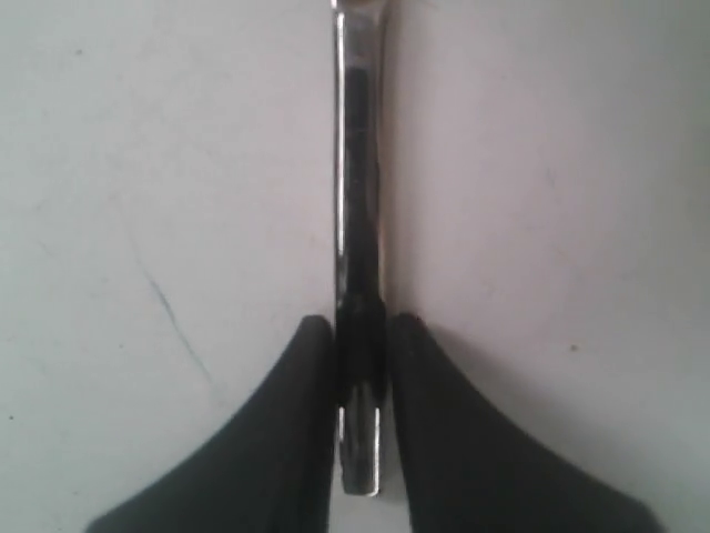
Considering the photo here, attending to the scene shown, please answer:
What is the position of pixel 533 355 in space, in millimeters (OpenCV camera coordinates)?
(41, 26, 124)

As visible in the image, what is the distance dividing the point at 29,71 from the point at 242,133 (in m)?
0.05

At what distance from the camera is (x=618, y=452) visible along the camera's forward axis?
0.13m

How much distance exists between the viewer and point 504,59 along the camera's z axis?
113 millimetres

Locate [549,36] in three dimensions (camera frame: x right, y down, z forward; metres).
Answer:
(0.040, -0.042, 0.112)

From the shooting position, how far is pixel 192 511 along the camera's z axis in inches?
2.33

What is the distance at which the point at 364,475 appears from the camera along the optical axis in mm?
122

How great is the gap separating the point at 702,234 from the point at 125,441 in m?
0.14

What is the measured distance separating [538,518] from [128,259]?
0.10 metres

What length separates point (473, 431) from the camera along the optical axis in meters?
0.07

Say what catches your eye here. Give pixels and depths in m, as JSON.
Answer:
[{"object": "white table", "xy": [168, 168], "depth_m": 0.119}, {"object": "steel utensil", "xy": [357, 199], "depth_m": 0.116}]

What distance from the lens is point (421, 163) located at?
0.386 feet

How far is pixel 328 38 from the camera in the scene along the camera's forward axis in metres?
0.11

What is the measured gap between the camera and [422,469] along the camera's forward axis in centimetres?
7.9

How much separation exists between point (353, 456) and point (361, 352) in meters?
0.02
